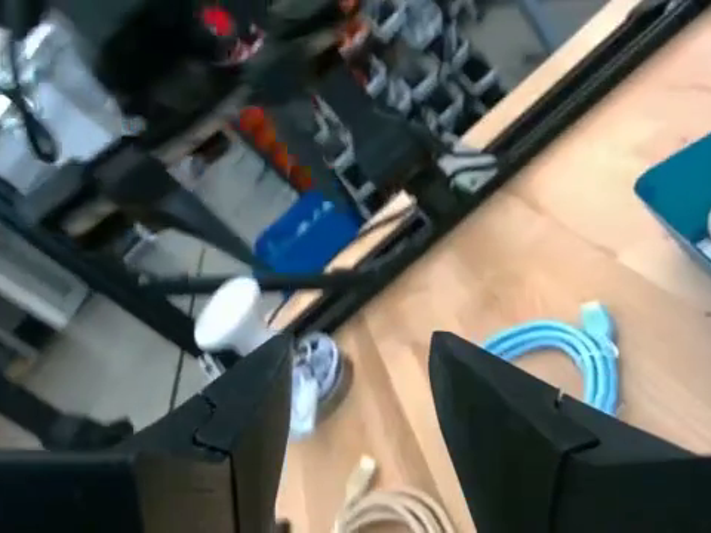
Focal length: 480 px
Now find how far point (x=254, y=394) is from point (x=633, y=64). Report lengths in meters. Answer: 0.666 metres
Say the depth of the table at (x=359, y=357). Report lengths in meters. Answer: The depth is 0.590 metres.
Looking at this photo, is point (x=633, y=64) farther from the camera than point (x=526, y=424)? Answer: Yes
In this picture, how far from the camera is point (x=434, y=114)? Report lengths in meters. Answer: Close to 2.166 metres.
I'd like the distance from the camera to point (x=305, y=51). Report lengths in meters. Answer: Roughly 0.245 metres.
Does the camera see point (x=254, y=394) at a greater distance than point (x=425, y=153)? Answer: No
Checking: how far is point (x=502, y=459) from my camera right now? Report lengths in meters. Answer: Roughly 0.075 metres.
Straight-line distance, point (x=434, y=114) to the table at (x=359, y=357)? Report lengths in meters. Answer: Roughly 1.794 metres.
